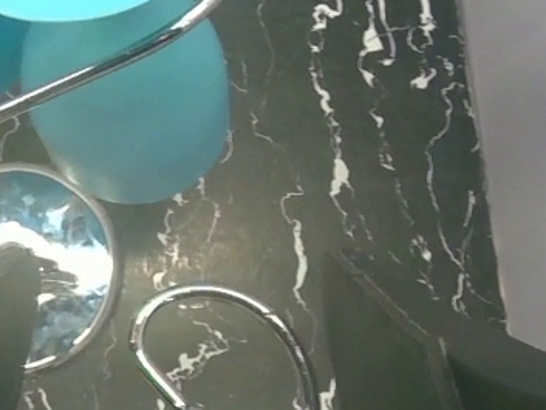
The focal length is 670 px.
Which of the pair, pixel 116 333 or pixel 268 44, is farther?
pixel 268 44

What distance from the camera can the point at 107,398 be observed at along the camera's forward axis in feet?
1.463

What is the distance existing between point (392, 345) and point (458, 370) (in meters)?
0.019

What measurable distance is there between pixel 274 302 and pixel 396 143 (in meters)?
0.151

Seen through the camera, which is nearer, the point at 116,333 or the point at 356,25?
the point at 116,333

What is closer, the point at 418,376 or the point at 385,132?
the point at 418,376

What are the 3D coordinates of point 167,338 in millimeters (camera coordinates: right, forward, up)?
(-73, 460, -91)

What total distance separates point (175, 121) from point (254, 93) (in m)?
0.274

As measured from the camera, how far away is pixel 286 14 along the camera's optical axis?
1.681ft

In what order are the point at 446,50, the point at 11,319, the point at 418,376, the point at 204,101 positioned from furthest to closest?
the point at 446,50 → the point at 204,101 → the point at 11,319 → the point at 418,376

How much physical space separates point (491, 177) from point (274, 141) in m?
0.164

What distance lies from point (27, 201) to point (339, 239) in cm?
22.2

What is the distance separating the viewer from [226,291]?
472 mm

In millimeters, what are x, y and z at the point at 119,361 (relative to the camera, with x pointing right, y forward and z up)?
(-105, 451, -106)

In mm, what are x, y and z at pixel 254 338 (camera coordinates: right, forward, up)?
(-14, 472, -92)

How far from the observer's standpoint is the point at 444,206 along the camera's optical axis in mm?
515

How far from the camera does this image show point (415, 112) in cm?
52.1

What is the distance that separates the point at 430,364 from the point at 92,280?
37.8 cm

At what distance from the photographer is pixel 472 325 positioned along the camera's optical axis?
0.100 m

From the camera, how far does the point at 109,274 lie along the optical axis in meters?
0.440

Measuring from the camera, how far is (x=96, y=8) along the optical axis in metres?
0.131

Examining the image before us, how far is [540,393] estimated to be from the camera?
0.227 ft

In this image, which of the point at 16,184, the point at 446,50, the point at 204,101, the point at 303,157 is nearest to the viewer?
the point at 204,101
